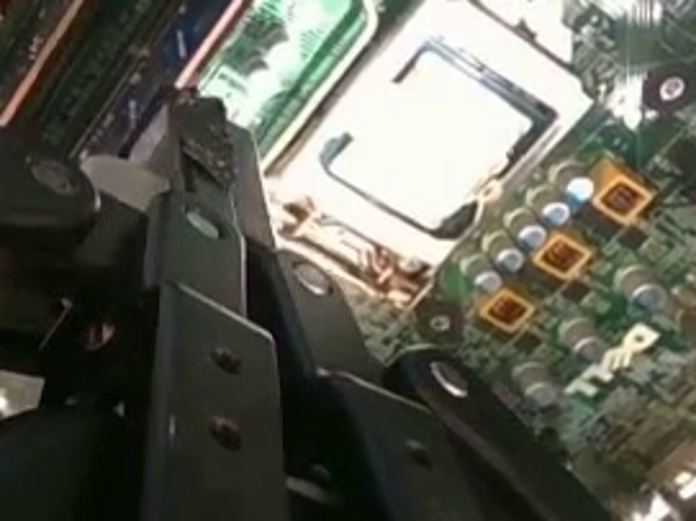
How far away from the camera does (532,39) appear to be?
0.703ft

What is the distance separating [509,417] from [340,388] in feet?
0.095

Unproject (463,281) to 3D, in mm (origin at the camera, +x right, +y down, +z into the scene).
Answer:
(26, 5, 249)

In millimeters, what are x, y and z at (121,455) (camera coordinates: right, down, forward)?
(-18, 16, 81)

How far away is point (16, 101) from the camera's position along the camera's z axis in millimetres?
183

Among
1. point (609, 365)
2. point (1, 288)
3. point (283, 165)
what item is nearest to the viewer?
point (1, 288)

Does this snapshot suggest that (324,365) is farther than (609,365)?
No

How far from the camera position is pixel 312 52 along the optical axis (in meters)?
0.210

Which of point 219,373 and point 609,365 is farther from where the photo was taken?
point 609,365

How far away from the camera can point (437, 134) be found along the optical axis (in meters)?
0.222

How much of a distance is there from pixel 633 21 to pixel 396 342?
9.2 cm

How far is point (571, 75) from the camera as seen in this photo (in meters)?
0.220

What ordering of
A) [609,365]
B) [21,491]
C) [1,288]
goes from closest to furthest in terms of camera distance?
[21,491], [1,288], [609,365]

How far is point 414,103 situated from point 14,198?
5.02 inches

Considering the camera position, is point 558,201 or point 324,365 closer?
point 324,365

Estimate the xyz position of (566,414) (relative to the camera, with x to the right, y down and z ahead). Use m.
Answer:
(0.056, 0.040, 0.283)

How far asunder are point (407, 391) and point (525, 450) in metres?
0.014

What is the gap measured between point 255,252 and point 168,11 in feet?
0.246

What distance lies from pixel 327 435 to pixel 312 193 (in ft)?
0.430

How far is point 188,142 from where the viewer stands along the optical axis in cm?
14.6

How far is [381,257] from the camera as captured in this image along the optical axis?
0.786 ft

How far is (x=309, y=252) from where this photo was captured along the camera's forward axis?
0.236m

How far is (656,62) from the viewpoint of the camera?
22.6 centimetres
